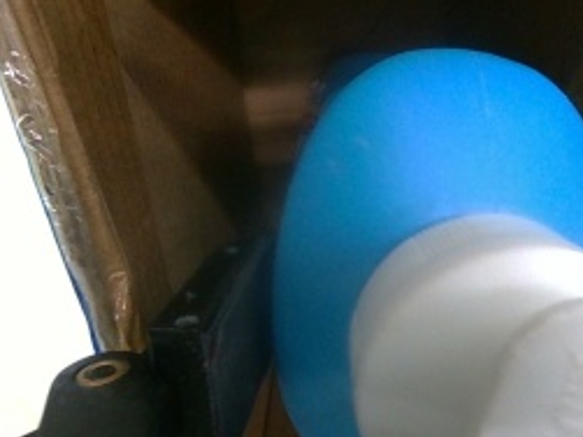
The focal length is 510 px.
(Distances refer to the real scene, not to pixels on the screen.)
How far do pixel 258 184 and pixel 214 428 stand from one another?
18.4 cm

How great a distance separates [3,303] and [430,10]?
10.67 inches

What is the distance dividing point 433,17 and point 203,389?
8.53 inches

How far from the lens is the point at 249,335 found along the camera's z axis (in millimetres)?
87

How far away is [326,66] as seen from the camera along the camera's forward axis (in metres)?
0.25

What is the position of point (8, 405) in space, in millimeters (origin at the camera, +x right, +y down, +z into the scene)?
(-164, 110, 317)

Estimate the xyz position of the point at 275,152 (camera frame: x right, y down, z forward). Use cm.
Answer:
(-0.7, -3.3, 25.8)

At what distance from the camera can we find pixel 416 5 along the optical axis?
0.769 feet

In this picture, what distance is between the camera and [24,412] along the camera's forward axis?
318 millimetres

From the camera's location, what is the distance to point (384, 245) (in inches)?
2.85

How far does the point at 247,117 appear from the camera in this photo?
9.69 inches

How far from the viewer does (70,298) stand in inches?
11.52

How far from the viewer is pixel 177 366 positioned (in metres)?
0.07
